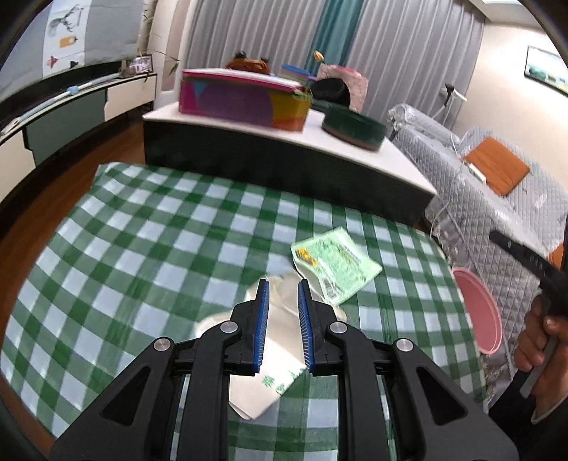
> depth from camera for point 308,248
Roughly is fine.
30 centimetres
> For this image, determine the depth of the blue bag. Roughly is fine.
The camera can't see the blue bag from here.
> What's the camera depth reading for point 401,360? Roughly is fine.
5 centimetres
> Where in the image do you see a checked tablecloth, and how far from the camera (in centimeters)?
141,255, 22 centimetres
